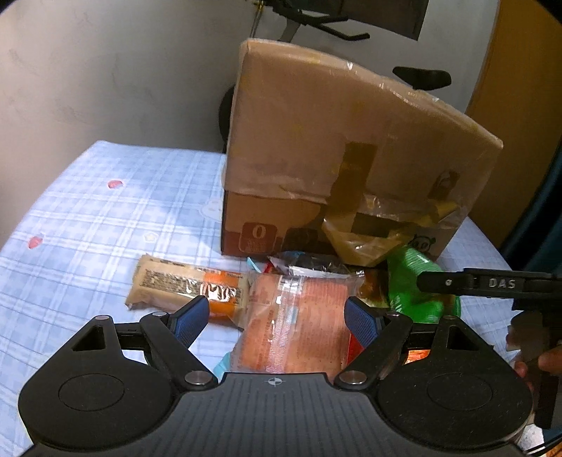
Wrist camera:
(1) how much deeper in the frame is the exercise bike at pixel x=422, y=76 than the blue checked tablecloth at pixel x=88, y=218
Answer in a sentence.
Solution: The front-to-back separation from the blue checked tablecloth at pixel x=88, y=218 back to the exercise bike at pixel x=422, y=76 is 44cm.
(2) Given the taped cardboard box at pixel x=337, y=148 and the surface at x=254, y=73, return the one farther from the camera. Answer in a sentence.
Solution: Of the taped cardboard box at pixel x=337, y=148 and the surface at x=254, y=73, the one with the larger depth is the taped cardboard box at pixel x=337, y=148.
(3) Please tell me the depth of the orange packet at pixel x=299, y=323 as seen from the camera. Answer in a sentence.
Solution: The distance between the lens and the orange packet at pixel x=299, y=323 is 18cm.
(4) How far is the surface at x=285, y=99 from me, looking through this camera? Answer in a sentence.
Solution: Relative to the camera, the surface at x=285, y=99 sits at a depth of 18cm.
